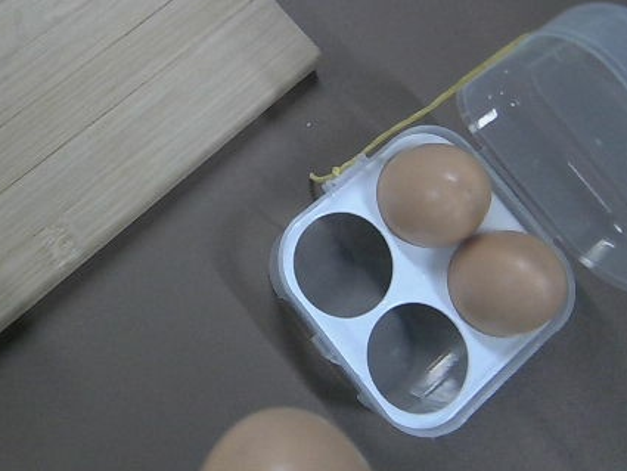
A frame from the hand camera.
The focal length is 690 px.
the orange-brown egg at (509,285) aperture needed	4.4 cm
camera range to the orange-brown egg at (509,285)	26.2 cm
